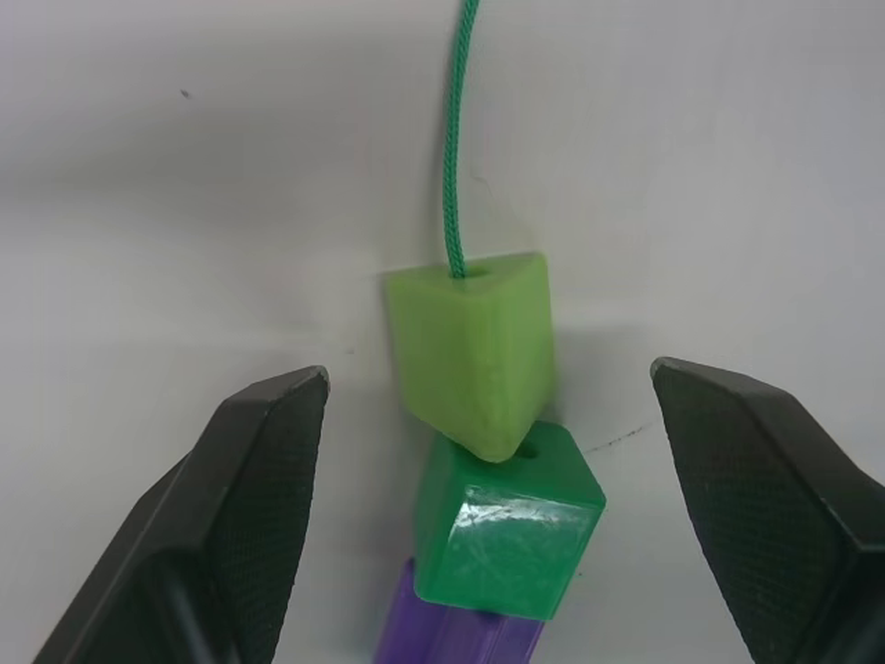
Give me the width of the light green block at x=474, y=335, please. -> 3.2 cm.
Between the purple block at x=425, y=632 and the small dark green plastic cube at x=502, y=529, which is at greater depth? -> The purple block.
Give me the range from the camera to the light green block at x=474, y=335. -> 9.0 cm.
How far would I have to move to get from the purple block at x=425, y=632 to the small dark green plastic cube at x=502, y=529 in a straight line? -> 4.4 cm.
